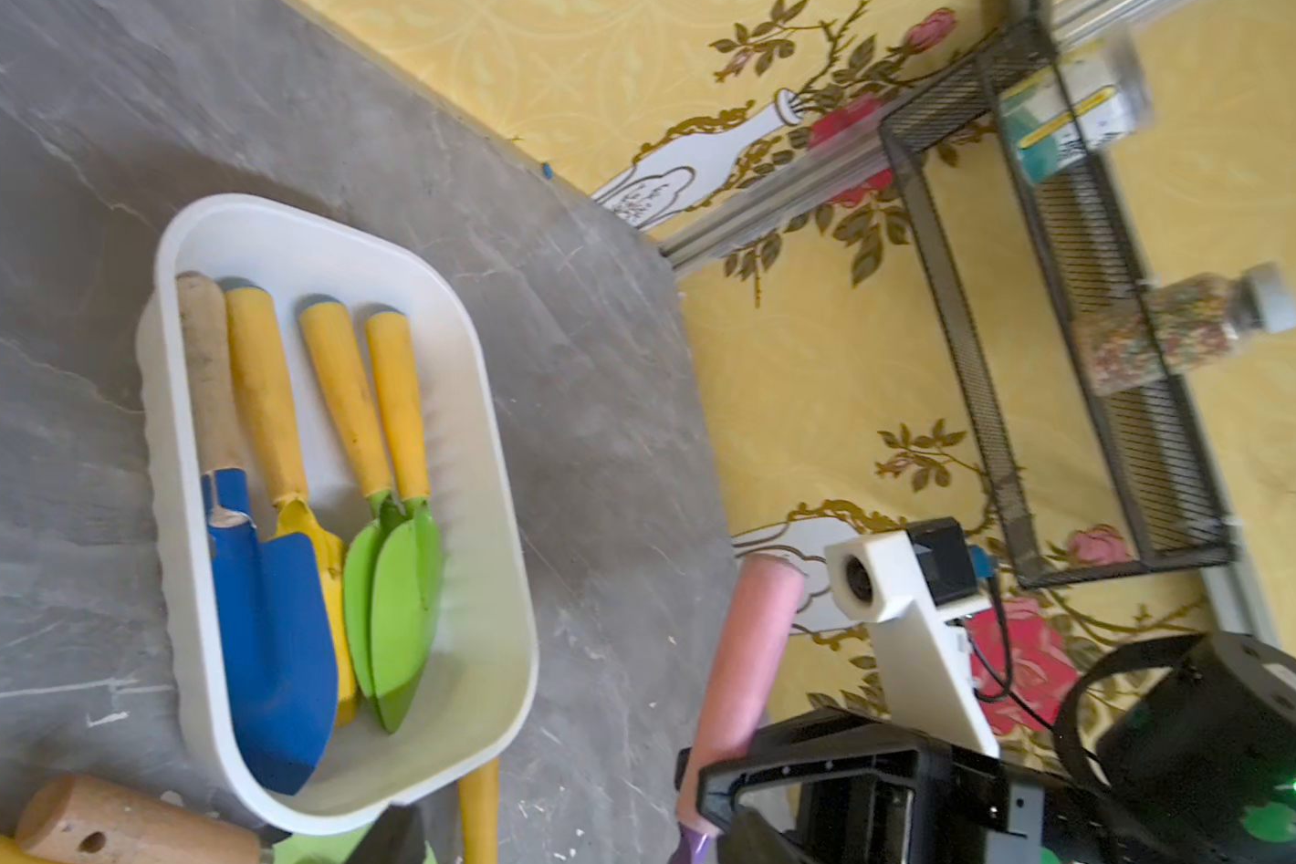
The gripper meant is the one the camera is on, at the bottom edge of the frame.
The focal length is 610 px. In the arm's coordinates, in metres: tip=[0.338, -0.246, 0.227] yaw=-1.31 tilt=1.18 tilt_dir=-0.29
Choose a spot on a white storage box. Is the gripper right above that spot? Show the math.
White storage box: pixel (291, 251)
Going straight down, the gripper lands at: (117, 819)
Offset right in the image ≈ 0.007 m
Offset up in the image ≈ 0.228 m
Image right, in the arm's axes = (cos(yaw), sin(yaw)) = (cos(-1.31), sin(-1.31)) = (0.258, -0.966)
Image up, in the arm's axes = (-sin(yaw), cos(yaw)) = (0.966, 0.258)
Move = offset right × image right + offset up × image up = 0.007 × (0.258, -0.966) + 0.228 × (0.966, 0.258) = (0.222, 0.052) m
Target = tip + move = (0.338, -0.246) + (0.222, 0.052) = (0.560, -0.194) m
Distance to move = √(0.222² + 0.052²) = 0.228 m
Lined up (within 0.02 m)? 0.228 ≥ 0.02, so no
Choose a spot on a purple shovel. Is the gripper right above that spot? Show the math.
Purple shovel: pixel (771, 586)
Going straight down, the gripper lands at: (117, 819)
Offset right in the image ≈ 0.149 m
Offset up in the image ≈ 0.076 m
Image right, in the arm's axes = (cos(yaw), sin(yaw)) = (cos(-1.31), sin(-1.31)) = (0.258, -0.966)
Image up, in the arm's axes = (-sin(yaw), cos(yaw)) = (0.966, 0.258)
Move = offset right × image right + offset up × image up = 0.149 × (0.258, -0.966) + 0.076 × (0.966, 0.258) = (0.112, -0.124) m
Target = tip + move = (0.338, -0.246) + (0.112, -0.124) = (0.450, -0.370) m
Distance to move = √(0.112² + (-0.124)²) = 0.167 m
Lined up (within 0.02 m)? 0.167 ≥ 0.02, so no
